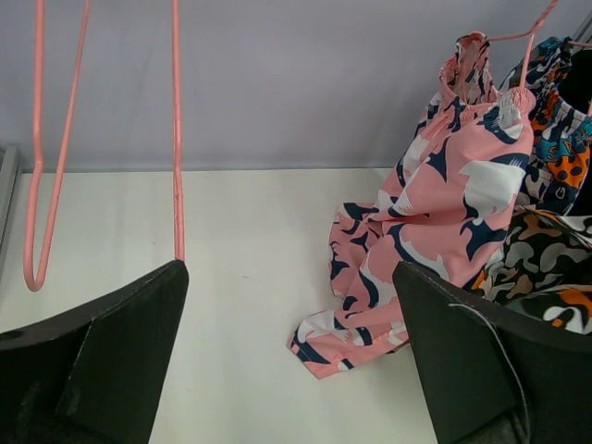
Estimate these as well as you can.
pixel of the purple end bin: can't see any purple end bin
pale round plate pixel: pale round plate not visible
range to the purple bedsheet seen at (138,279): no purple bedsheet in view
